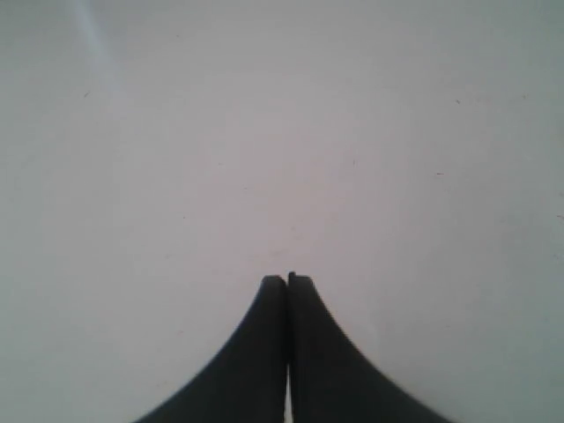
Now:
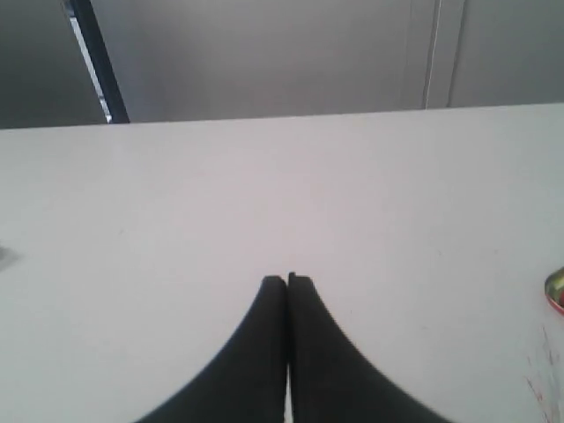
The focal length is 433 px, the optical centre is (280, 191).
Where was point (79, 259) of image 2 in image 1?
[36, 118]
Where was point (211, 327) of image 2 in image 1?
[189, 177]
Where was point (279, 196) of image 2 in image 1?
[270, 54]
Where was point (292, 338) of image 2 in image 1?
on the gripper
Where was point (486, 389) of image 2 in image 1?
[515, 224]
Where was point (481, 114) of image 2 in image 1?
out of view
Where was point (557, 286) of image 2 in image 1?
out of view
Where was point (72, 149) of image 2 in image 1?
[32, 18]
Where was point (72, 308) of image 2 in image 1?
[27, 164]
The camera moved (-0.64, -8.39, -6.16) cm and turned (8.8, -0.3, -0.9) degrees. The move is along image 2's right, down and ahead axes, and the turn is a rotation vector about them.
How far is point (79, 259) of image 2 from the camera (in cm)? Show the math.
Match in image 1: (36, 118)
Lens distortion: small
Corrected for the turn = (36, 118) rotated by (-8.8, 0.3, 0.9) degrees = (43, 182)
Shift in y = 182 - 259 = -77 px
Pixels from centre = 182 - 191 = -9 px
Depth = (focal length * move down - pixels from centre * move ahead) / shift = (433 * (-8.39) - (-9) * (-6.16)) / (-77) = (-3632.87 - 55.44) / (-77) = -3688.31 / (-77) = 47.9 cm
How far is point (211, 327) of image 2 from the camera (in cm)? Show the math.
Match in image 1: (189, 177)
Lens distortion: small
Corrected for the turn = (189, 177) rotated by (-8.8, 0.3, 0.9) degrees = (190, 242)
Shift in y = 242 - 327 = -85 px
Pixels from centre = 242 - 191 = 51 px
Depth = (focal length * move down - pixels from centre * move ahead) / shift = (433 * (-8.39) - 51 * (-6.16)) / (-85) = (-3632.87 - (-314.16)) / (-85) = -3318.71 / (-85) = 39.0 cm
